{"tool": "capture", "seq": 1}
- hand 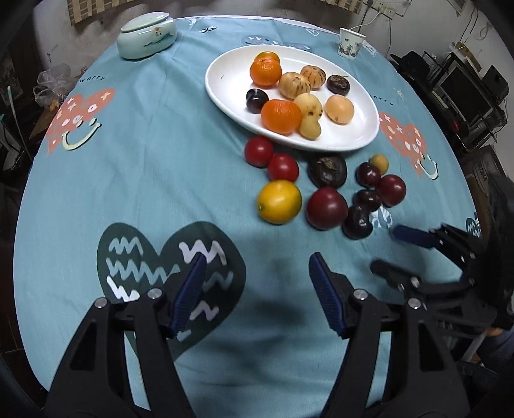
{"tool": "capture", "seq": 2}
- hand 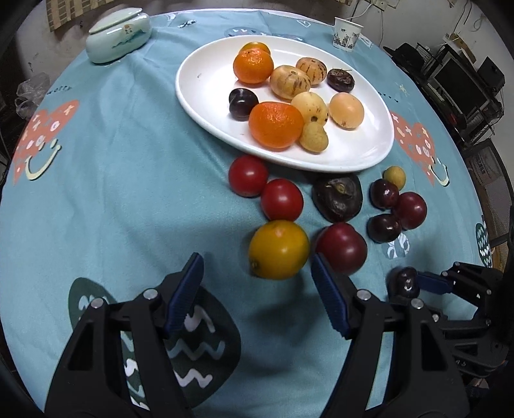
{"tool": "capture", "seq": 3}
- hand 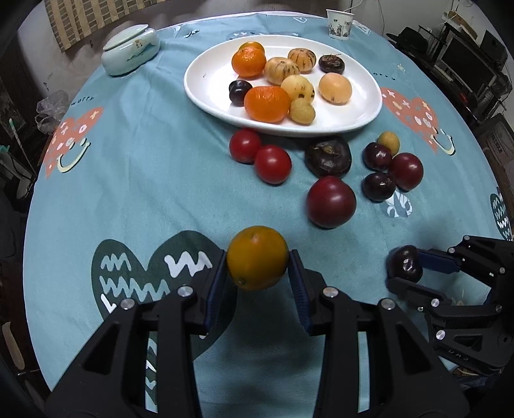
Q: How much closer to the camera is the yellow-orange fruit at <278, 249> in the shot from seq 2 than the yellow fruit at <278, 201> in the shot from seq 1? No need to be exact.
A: 2 in
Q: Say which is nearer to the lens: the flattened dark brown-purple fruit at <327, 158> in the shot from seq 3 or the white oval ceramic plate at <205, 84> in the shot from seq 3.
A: The flattened dark brown-purple fruit
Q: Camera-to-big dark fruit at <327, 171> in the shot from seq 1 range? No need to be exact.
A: 8 in
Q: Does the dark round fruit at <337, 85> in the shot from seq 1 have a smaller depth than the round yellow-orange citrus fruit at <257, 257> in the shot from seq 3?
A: No
